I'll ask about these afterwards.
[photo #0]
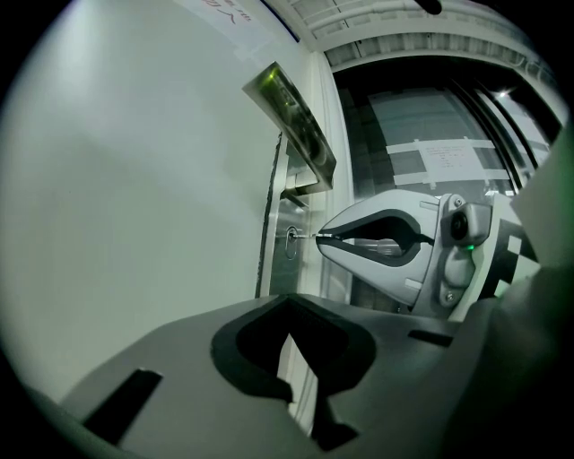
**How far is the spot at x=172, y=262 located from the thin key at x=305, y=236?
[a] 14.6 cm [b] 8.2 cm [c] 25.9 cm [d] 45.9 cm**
a

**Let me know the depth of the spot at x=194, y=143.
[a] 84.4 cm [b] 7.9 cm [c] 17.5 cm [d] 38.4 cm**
b

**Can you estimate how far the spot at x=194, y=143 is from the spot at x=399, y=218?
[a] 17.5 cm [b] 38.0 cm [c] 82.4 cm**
a

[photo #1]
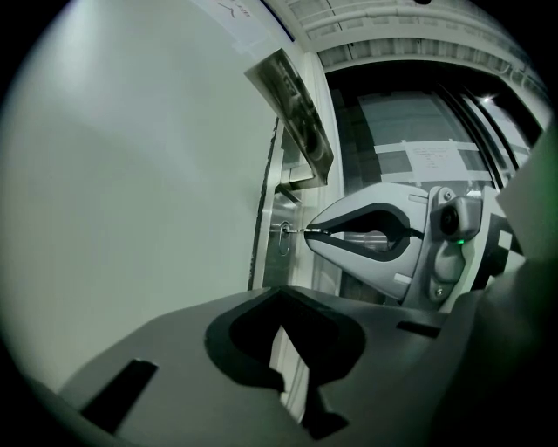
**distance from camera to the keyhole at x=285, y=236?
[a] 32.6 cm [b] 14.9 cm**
b

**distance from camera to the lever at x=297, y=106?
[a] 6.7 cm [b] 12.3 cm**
a

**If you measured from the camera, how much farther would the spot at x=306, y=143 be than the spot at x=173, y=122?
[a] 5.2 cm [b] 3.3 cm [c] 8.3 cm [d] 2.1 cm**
b

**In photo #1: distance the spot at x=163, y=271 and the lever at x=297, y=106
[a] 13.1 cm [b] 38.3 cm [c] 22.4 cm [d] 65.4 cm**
a

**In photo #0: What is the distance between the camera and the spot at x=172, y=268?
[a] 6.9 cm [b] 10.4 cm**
a

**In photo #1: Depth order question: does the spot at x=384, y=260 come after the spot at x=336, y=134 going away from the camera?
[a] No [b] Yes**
a

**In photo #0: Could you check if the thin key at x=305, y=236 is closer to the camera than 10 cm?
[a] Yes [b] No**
b

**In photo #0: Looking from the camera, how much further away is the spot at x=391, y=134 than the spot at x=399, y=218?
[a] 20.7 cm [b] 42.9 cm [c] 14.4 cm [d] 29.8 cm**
b

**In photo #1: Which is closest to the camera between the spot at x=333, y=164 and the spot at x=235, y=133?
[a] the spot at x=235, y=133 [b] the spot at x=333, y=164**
a

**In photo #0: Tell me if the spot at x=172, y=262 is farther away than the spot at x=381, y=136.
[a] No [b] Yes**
a

